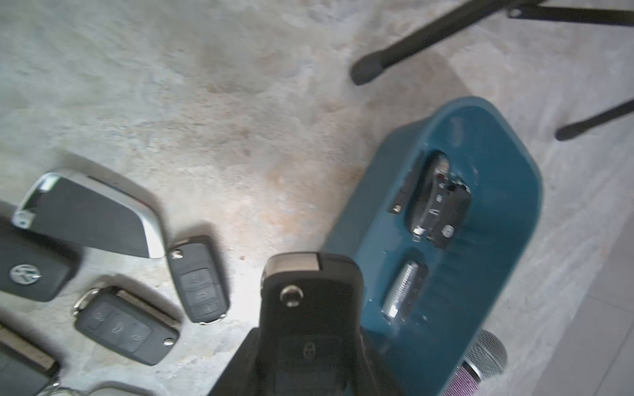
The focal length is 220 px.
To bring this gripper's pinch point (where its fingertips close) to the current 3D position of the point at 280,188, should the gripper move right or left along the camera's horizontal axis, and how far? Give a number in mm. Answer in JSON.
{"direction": "left", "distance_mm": 23}

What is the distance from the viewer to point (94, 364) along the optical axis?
0.542 feet

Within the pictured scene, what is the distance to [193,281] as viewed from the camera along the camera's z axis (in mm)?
160

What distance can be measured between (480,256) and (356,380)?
21.8 centimetres

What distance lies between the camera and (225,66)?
15.3 cm

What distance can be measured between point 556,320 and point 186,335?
57.1 centimetres

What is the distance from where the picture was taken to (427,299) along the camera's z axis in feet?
0.814

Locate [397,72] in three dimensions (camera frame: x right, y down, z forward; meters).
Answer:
(0.078, -0.111, 0.194)

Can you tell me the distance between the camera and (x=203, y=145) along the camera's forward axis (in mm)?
158

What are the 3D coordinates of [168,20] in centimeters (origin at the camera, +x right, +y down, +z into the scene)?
(-8.8, -11.0, 13.8)

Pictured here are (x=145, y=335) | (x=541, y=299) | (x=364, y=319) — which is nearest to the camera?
(x=145, y=335)

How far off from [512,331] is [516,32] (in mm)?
382

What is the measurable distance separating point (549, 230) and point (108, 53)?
0.514 meters

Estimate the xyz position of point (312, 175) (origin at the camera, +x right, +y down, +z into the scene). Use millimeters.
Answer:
(3, -25, 189)

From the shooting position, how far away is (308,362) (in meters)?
0.080

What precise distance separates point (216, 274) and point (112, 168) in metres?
0.094

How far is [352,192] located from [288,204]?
0.061 metres

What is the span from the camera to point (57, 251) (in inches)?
5.32

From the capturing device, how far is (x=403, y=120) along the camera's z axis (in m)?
0.206

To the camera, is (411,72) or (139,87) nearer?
(139,87)

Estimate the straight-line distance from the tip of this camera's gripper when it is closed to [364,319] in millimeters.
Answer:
164

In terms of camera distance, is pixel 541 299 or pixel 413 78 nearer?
pixel 413 78

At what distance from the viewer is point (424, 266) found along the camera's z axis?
0.753 ft

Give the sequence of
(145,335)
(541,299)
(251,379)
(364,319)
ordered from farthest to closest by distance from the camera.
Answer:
1. (541,299)
2. (364,319)
3. (145,335)
4. (251,379)

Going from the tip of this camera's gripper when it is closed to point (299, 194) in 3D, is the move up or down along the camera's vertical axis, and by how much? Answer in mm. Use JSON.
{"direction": "up", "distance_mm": 61}

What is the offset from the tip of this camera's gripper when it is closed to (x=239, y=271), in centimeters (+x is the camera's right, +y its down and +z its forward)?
(-5.8, 0.0, 9.1)

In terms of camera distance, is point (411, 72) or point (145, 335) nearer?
point (145, 335)
